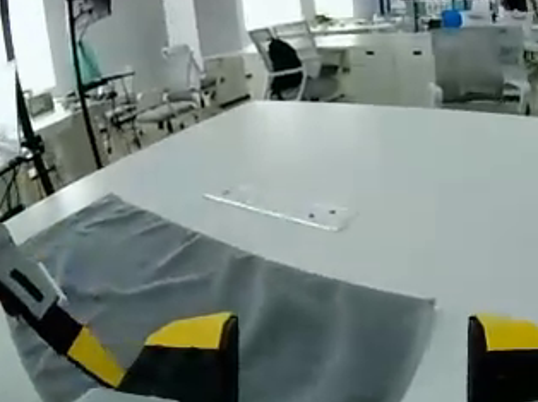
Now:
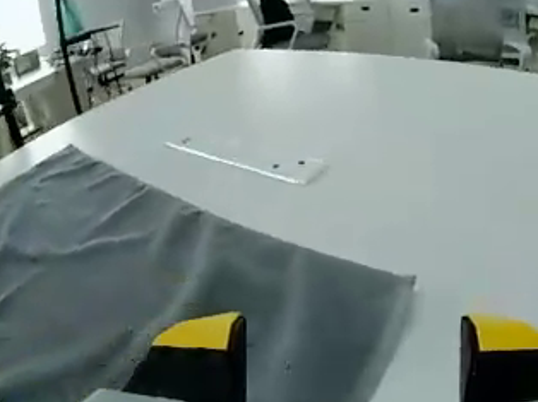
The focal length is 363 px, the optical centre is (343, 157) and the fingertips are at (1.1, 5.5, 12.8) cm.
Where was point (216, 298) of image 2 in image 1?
[277, 330]
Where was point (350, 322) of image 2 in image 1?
[380, 343]
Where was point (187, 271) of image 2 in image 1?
[248, 307]
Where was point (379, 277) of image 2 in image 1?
[404, 302]
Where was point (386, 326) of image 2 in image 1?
[411, 344]
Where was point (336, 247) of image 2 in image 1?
[369, 281]
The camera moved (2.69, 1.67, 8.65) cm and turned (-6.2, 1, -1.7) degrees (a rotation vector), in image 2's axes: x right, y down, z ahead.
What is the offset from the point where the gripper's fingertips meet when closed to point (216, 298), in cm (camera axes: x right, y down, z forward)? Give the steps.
Same point in image 1: (277, 330)
Lens distortion: too large to triangulate
Depth by eye ~ 27.6 cm
Right of the camera ~ -10.8 cm
Down from the camera ~ 11.9 cm
From the fingertips = (right, down, depth) - fingertips = (-10.8, 11.9, 27.6) - (1.1, 5.5, 12.8) = (-11.9, 6.4, 14.8) cm
Between the fingers? no
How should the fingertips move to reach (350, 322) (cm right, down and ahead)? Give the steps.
Same point in image 1: (380, 343)
Lens distortion: too large to triangulate
Depth by eye ~ 25.4 cm
Right of the camera ~ 0.5 cm
Down from the camera ~ 12.5 cm
From the fingertips = (right, down, depth) - fingertips = (0.5, 12.5, 25.4) - (1.1, 5.5, 12.8) = (-0.6, 7.0, 12.6) cm
Between the fingers? no
